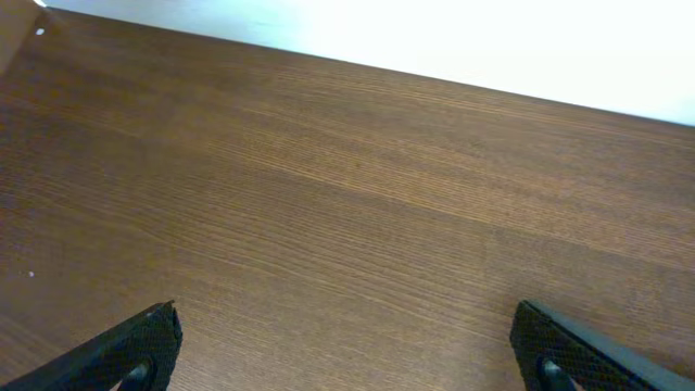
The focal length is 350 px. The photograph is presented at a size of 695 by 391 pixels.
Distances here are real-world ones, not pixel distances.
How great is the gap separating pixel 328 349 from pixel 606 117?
37.1 centimetres

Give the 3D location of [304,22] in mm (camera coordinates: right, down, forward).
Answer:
(-48, -188, 378)

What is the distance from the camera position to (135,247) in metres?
0.374

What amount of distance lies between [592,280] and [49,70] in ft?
2.217

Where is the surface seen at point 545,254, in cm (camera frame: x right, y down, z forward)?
(18.7, 5.6, 33.4)

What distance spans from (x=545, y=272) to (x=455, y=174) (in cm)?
12.5

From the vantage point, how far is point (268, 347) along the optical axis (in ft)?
1.092

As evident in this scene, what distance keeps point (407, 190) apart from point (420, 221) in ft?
0.113

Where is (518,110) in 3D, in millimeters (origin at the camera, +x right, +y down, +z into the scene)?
(183, -93, 380)

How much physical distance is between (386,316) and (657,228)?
0.272m

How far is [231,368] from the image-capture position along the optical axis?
330mm

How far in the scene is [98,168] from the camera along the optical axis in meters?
0.406

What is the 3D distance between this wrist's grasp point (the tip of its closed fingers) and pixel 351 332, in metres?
0.253

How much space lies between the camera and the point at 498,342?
0.316 m

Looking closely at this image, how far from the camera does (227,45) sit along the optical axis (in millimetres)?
441

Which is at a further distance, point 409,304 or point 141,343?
point 409,304

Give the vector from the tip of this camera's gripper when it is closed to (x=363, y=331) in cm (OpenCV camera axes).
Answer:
(1.4, 9.3, 23.4)

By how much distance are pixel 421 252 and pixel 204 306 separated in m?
0.222

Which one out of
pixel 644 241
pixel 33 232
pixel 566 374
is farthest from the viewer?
pixel 33 232

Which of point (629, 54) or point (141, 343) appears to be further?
point (629, 54)

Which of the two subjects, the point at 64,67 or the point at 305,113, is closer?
the point at 305,113

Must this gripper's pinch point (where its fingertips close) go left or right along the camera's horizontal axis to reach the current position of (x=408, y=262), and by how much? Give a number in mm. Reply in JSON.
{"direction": "right", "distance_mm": 59}

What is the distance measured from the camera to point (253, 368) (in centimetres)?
32.8

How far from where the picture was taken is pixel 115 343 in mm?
70

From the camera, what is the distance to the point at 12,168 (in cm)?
41.7

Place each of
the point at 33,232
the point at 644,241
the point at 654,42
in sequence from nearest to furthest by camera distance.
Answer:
the point at 654,42, the point at 644,241, the point at 33,232

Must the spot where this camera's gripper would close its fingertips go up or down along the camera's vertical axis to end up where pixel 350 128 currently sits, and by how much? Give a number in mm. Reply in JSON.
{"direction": "up", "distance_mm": 109}
